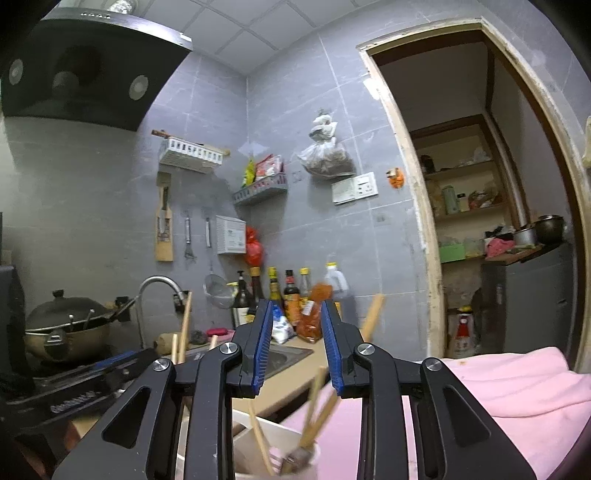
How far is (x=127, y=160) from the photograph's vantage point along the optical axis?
0.641 m

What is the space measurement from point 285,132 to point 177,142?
52.6cm

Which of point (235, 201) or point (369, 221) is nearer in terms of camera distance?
point (369, 221)

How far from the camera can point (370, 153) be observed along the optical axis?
75.6 cm

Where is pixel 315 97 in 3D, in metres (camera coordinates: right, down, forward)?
(0.104, -0.704, 0.905)

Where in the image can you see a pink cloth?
(499, 388)

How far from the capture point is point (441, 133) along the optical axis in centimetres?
160.5

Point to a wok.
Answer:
[67, 325]

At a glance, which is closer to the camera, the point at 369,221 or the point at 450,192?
the point at 369,221

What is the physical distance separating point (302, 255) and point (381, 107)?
69.0 cm

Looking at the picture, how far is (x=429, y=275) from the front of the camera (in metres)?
0.634

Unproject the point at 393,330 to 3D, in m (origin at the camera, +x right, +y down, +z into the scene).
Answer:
(0.343, 0.287, 0.687)

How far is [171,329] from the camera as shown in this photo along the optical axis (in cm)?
70.4

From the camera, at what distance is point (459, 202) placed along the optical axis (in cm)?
155.7

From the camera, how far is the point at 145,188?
701 mm

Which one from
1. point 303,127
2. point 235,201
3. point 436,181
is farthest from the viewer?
point 436,181

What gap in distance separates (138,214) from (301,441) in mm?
830

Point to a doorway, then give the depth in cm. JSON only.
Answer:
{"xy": [480, 222], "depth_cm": 144.3}

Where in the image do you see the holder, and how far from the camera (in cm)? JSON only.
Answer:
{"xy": [284, 436], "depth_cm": 12.6}

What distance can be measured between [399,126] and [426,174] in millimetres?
1296

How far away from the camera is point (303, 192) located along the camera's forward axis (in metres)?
0.933
